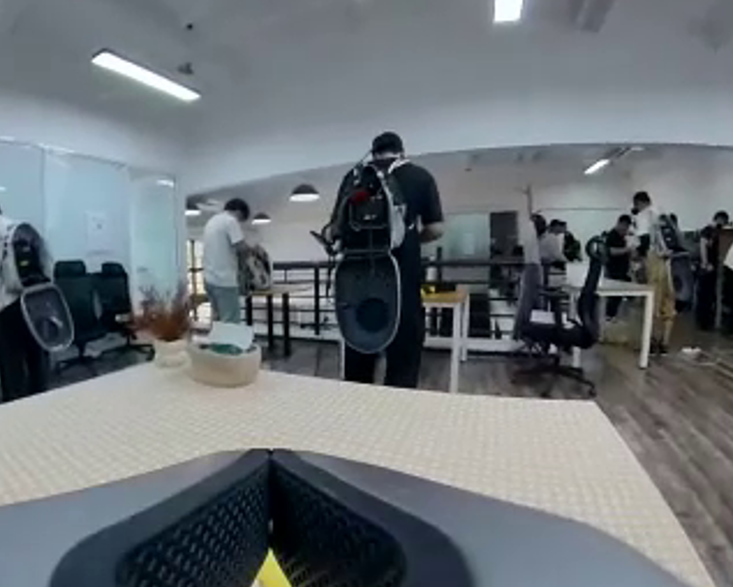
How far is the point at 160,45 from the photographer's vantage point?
2.831 meters

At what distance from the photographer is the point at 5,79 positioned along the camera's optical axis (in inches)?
71.77

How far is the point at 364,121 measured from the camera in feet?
12.148

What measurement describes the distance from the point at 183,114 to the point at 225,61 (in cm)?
122.3

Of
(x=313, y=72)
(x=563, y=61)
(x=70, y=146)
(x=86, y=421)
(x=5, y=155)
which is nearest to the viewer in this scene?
(x=86, y=421)

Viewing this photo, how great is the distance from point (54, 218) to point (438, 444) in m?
3.867

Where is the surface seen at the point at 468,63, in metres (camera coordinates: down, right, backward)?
(-2.393, 1.194, -3.362)

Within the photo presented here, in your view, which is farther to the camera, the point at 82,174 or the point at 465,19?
the point at 465,19

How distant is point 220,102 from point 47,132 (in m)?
2.365

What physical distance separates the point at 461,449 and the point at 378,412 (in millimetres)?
199

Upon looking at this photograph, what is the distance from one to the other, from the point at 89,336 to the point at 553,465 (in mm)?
3569

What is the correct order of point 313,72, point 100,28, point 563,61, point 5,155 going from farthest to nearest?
point 313,72 → point 563,61 → point 100,28 → point 5,155

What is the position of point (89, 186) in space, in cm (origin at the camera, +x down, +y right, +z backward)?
(-117.8, -296.8, -290.0)

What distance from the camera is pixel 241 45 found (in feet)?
10.721

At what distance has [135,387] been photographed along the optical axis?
732 millimetres

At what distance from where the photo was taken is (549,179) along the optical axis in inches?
234.10

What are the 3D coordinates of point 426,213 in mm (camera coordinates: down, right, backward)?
(-396, 310, -1769)

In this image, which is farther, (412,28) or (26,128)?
(412,28)

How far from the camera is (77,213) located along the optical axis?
2.790m

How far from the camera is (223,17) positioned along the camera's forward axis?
9.035 feet

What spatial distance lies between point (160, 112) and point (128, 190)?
4.287ft

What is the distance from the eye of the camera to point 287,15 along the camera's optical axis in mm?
2944

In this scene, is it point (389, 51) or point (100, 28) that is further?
point (389, 51)
